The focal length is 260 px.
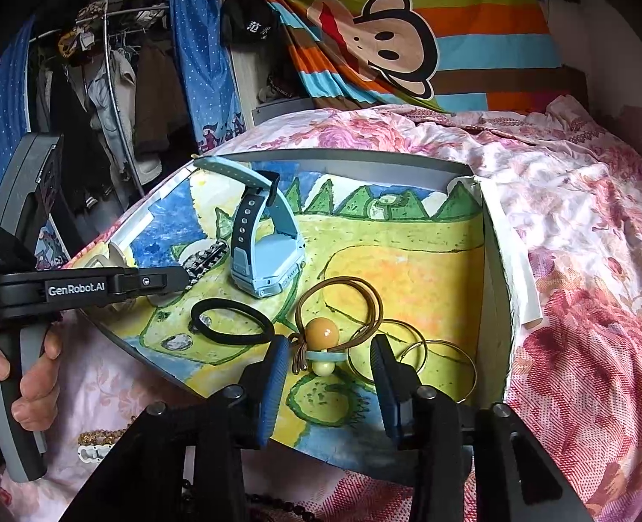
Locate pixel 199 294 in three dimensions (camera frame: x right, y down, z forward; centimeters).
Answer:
(-9.5, 2.5, 19.1)

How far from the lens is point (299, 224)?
233 mm

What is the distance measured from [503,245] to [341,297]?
114 millimetres

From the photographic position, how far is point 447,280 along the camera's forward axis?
0.161 meters

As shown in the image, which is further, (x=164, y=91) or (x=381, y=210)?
(x=164, y=91)

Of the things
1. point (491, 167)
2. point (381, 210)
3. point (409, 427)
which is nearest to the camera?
point (409, 427)

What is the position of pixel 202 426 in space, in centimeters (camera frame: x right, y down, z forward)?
(-3.4, 4.6, 5.8)

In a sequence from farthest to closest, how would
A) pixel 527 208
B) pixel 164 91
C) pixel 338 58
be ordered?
pixel 338 58 > pixel 164 91 > pixel 527 208

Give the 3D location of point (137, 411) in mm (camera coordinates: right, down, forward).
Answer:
(-129, 101, 126)

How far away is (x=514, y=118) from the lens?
81.8 centimetres

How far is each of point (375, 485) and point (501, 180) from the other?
42.4cm

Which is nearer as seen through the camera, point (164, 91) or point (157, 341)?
point (157, 341)

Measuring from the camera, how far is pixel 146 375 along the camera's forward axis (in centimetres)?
14.2

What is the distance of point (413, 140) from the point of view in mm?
616

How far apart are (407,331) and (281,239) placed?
11.1 centimetres

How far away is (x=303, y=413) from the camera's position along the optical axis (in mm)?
99

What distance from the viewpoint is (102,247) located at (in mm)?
214

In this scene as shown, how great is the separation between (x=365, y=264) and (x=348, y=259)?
0.014 m

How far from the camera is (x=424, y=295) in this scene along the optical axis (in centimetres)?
15.8

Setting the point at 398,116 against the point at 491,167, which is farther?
the point at 398,116

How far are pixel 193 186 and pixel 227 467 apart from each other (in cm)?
34.9

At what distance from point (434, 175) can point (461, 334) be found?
166 millimetres

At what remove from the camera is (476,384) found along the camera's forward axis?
107 mm
